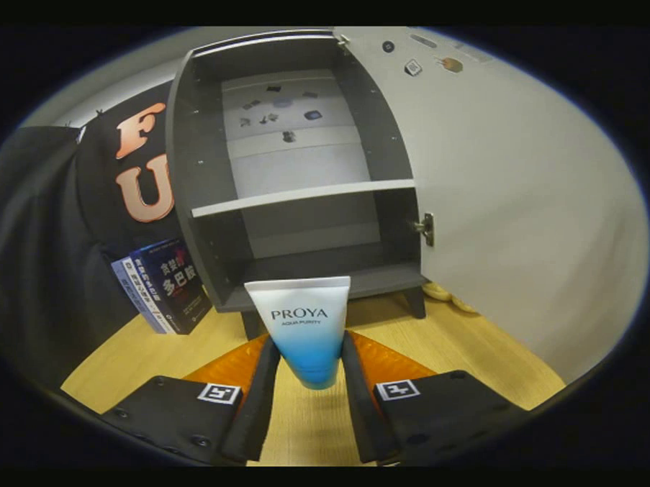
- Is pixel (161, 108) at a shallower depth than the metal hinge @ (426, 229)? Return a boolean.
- false
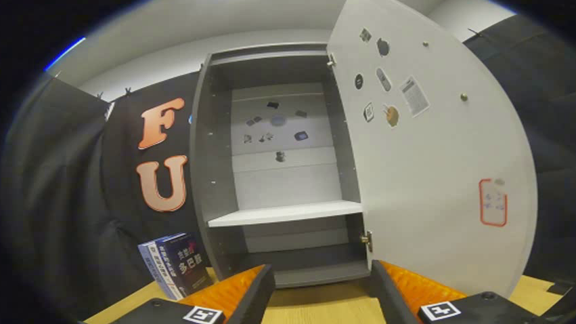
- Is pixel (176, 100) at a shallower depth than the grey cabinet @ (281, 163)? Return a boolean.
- false
